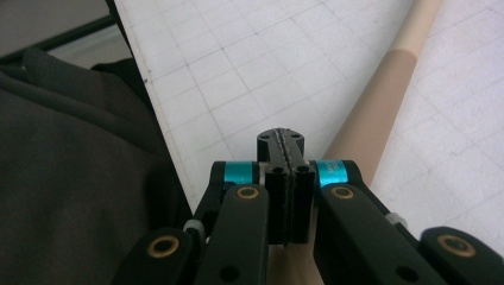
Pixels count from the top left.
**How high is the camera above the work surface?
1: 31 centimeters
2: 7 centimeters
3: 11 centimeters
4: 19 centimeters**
3

